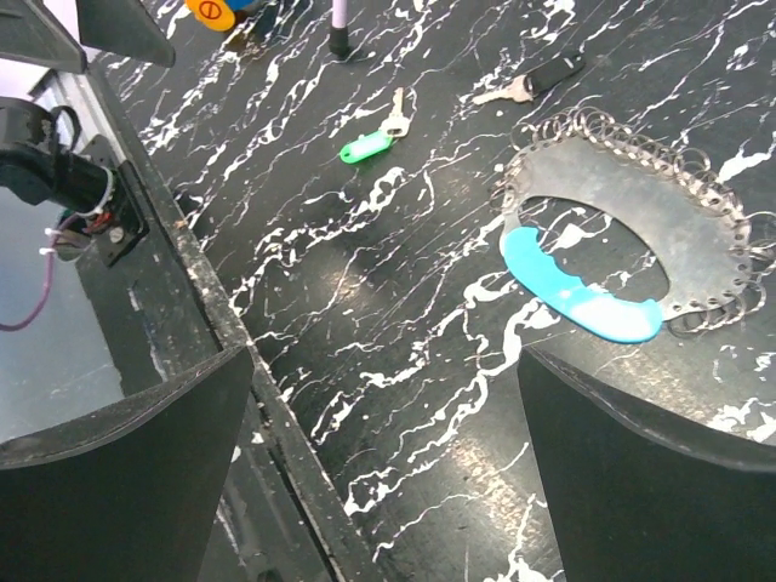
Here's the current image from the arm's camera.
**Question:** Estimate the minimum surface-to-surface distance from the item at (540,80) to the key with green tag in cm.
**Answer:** 11.7 cm

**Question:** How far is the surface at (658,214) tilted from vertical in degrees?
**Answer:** 89 deg

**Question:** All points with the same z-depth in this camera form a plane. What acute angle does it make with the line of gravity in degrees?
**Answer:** 61 deg

